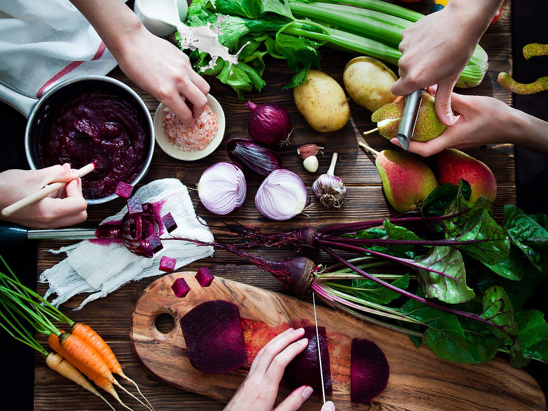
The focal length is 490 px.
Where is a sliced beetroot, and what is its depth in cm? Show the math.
Pixel: (214, 337)
Edges: (205, 302), (223, 371)
Size in pixels = sqrt((223 - 205)**2 + (371 - 302)**2) = 71 px
Physical size ~ 9.8 cm
Distance from the camera = focal length * physical size / size in pixels = 490 * 9.8 / 71 = 67.6 cm
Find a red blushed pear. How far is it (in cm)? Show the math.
Pixel: (403, 178)
Edges: (361, 142), (423, 202)
Size in pixels = sqrt((423 - 361)**2 + (202 - 142)**2) = 86 px
Physical size ~ 11.8 cm
Distance from the camera = focal length * physical size / size in pixels = 490 * 11.8 / 86 = 67.2 cm
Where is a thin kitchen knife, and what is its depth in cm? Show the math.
Pixel: (318, 347)
Edges: (313, 291), (324, 403)
Size in pixels = sqrt((324 - 313)**2 + (403 - 291)**2) = 113 px
Physical size ~ 14.8 cm
Distance from the camera = focal length * physical size / size in pixels = 490 * 14.8 / 113 = 64.2 cm
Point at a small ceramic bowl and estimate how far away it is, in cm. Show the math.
Pixel: (189, 154)
Edges: (156, 141), (224, 126)
Size in pixels = sqrt((224 - 156)**2 + (141 - 126)**2) = 70 px
Physical size ~ 9.8 cm
Distance from the camera = focal length * physical size / size in pixels = 490 * 9.8 / 70 = 68.6 cm
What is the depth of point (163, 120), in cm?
68.0
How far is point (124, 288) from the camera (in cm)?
70.3
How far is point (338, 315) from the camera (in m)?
0.677
